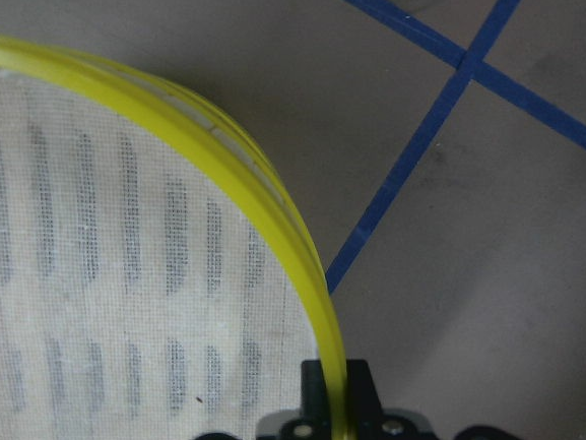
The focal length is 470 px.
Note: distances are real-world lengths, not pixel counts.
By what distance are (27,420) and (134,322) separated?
63 millimetres

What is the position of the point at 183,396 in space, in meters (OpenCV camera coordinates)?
(-0.042, 0.068, 0.183)

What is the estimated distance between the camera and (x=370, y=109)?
24.2cm

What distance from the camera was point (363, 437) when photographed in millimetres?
118

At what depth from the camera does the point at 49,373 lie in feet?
0.60

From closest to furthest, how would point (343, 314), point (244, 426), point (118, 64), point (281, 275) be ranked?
1. point (281, 275)
2. point (244, 426)
3. point (118, 64)
4. point (343, 314)

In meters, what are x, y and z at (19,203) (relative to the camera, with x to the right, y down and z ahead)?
(-0.092, -0.005, 0.159)

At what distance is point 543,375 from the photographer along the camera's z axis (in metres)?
0.29

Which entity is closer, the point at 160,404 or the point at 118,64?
the point at 160,404

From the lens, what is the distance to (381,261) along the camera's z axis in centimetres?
26.8

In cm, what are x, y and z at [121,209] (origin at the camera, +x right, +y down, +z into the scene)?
(-5.8, -0.3, 15.9)

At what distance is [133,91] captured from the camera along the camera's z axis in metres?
0.11

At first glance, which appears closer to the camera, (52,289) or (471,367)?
(52,289)

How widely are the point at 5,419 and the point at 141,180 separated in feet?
0.38

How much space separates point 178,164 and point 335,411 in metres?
0.09

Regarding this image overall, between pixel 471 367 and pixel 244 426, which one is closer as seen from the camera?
pixel 244 426

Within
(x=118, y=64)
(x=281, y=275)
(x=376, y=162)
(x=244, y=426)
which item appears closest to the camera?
(x=281, y=275)

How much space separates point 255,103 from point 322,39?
46mm

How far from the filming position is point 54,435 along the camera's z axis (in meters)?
0.19

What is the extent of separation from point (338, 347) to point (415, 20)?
171 mm

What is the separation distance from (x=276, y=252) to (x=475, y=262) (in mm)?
179

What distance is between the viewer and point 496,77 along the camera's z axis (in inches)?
9.28

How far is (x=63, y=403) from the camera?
7.32 inches
